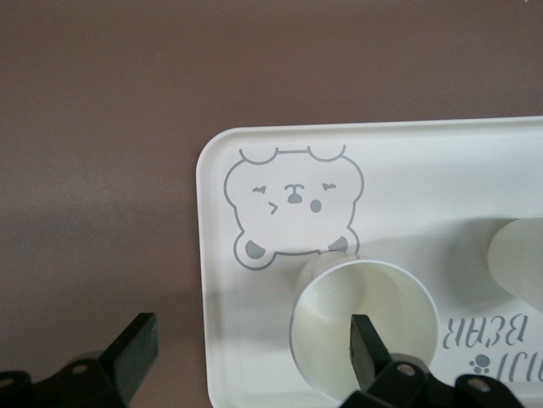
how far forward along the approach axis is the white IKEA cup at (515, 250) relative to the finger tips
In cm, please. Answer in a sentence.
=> Along the tool axis, the white IKEA cup at (515, 250) sits beyond the tool tip by 5.5 cm.
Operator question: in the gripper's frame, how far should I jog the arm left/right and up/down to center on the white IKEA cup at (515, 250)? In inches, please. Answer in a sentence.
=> To center the white IKEA cup at (515, 250) on the tool axis, the gripper moves 6.7 in to the right and 1.2 in up.
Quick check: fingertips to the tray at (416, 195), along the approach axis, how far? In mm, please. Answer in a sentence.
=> In the gripper's forward direction, the gap from the tips to the tray at (416, 195) measures 87 mm.
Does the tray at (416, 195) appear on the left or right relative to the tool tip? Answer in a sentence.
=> To grasp the tray at (416, 195), the jaws have to slide right.
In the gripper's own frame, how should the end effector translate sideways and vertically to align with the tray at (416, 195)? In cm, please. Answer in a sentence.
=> In the tool frame, pointing the fingers straight at the tray at (416, 195) calls for a shift of 11.6 cm to the right and 6.4 cm up.
